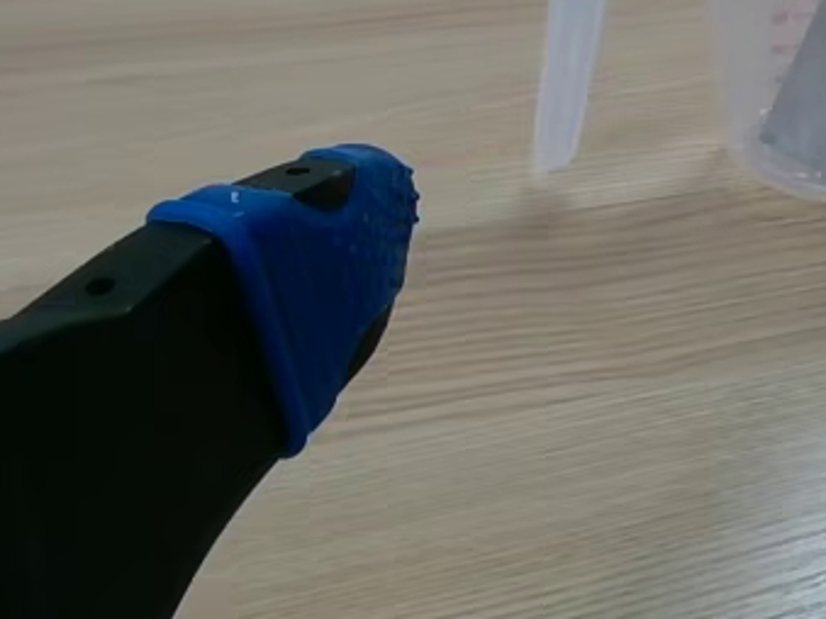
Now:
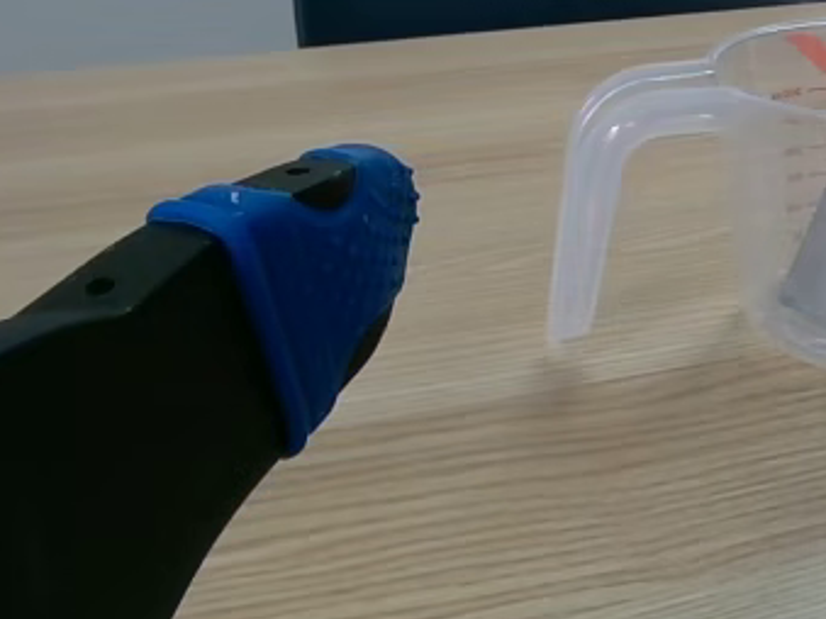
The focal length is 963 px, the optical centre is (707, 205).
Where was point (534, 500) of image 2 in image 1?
[518, 308]
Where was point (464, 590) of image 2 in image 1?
[450, 382]
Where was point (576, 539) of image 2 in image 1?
[557, 341]
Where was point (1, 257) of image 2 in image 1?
out of view
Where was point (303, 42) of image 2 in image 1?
out of view
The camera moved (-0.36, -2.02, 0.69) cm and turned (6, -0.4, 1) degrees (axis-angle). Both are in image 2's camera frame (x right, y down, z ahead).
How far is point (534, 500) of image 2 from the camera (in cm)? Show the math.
In image 1: (518, 308)
Lens distortion: small
Without the rotation = (518, 308) rotated by (-6, 0.4, -1) degrees = (525, 415)
Disparity in y = 415 - 500 = -85 px
Pixels from centre = 415 - 205 = 210 px
Depth = (focal length · move down - pixels from centre · move ahead) / disparity = (963 · (-2.02) - 210 · 0.69) / (-85) = (-1945.26 - 144.9) / (-85) = -2090.16 / (-85) = 24.6 cm
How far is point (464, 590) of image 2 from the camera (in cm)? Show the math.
In image 1: (450, 382)
Lens distortion: small
Without the rotation = (450, 382) rotated by (-6, 0.4, -1) degrees = (455, 493)
Disparity in y = 493 - 590 = -97 px
Pixels from centre = 493 - 205 = 288 px
Depth = (focal length · move down - pixels from centre · move ahead) / disparity = (963 · (-2.02) - 288 · 0.69) / (-97) = (-1945.26 - 198.72) / (-97) = -2143.98 / (-97) = 22.1 cm
